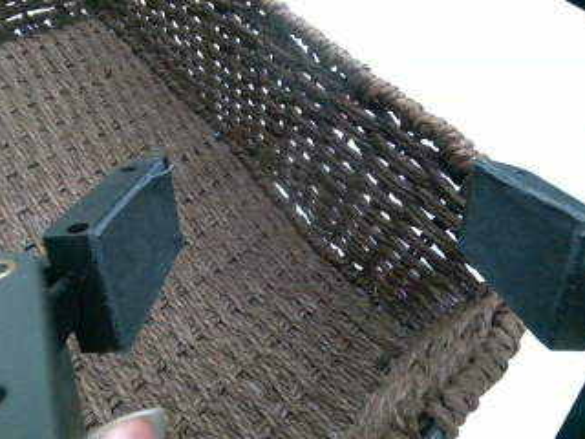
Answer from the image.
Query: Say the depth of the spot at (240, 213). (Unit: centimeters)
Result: 25
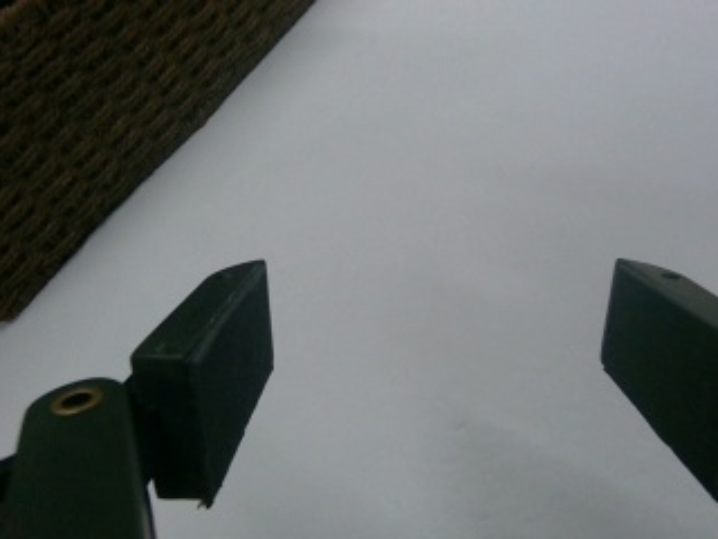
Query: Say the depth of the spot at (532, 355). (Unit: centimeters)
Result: 18
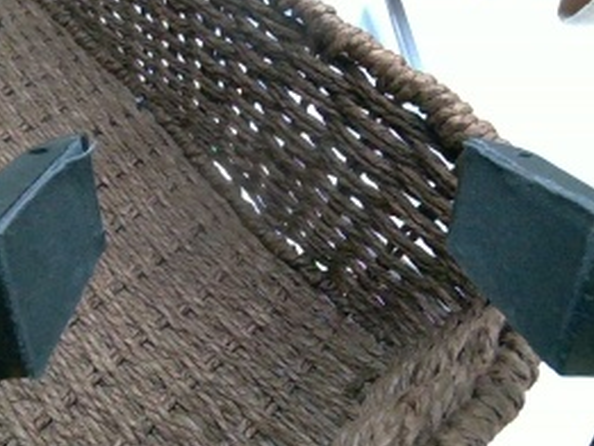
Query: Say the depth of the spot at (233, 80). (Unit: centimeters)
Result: 20
